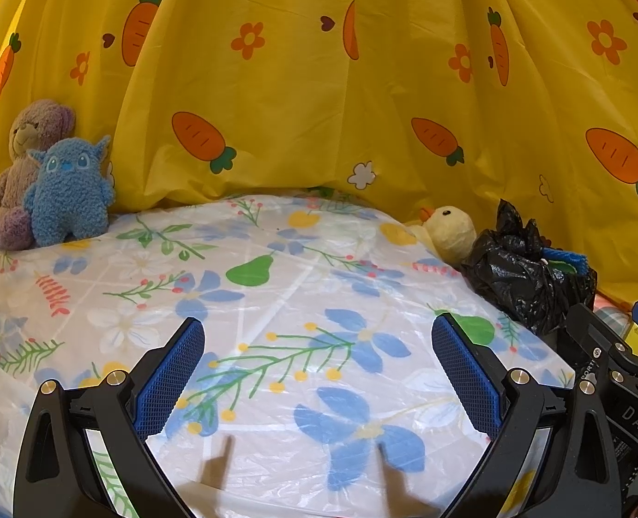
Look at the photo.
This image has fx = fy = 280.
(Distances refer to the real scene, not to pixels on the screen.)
The vector from the point at (194, 129) to the point at (291, 329) has a length of 46 cm.
Of the point at (325, 242) and the point at (172, 363), the one farther from the camera is the point at (325, 242).
As far as I can tell, the point at (194, 129) is 49 cm from the camera.
The point at (404, 340) appears at a camera distance of 28 cm.
As for the point at (262, 480) and the point at (291, 329), the farther away is the point at (291, 329).
In this image, the depth of the point at (355, 84) is roughly 45 cm.
Straight-line distance, the point at (404, 340) to the point at (355, 84): 45 cm.
As the crow flies, the point at (172, 363) to the point at (325, 242) is 40 cm.
